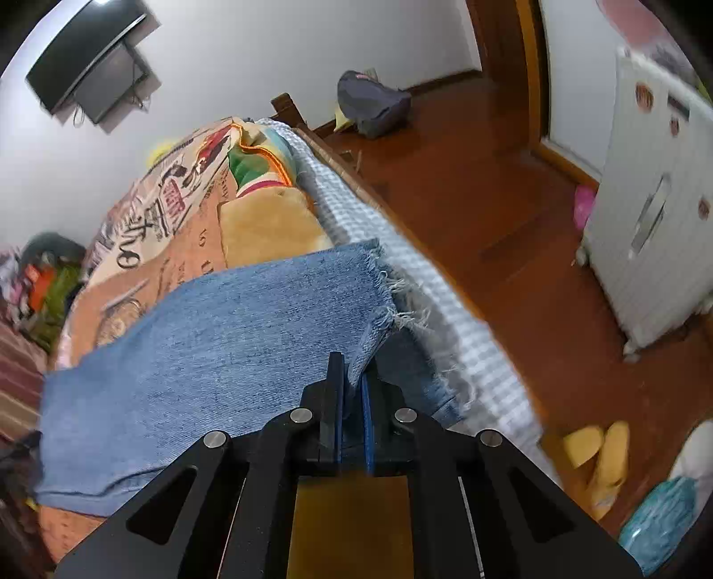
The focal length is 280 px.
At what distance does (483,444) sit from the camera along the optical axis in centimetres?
6.2

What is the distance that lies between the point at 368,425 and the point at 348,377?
0.091 ft

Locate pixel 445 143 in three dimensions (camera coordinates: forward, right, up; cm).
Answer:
(112.6, 46.7, 73.2)

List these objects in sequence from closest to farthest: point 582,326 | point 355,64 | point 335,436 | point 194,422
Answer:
1. point 335,436
2. point 194,422
3. point 582,326
4. point 355,64

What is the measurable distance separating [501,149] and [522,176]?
216 millimetres

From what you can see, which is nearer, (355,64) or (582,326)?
(582,326)

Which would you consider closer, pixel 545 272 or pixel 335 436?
pixel 335 436

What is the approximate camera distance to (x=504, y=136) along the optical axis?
102.3cm

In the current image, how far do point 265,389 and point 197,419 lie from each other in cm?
4.4

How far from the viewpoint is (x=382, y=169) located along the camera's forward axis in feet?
3.83

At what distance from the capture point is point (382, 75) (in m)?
1.30

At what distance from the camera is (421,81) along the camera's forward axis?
54.76 inches

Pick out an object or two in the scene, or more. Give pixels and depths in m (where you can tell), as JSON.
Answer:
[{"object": "white cabinet", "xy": [651, 201]}, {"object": "jeans", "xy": [232, 339]}, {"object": "bag", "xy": [370, 107], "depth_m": 1.185}]

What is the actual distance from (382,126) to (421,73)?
0.71 meters

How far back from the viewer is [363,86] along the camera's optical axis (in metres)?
1.21

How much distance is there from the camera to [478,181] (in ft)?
3.08

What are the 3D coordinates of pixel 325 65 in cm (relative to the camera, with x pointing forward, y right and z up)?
(115.2, -13.2, 129.9)

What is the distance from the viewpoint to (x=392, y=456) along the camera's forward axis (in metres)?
0.06
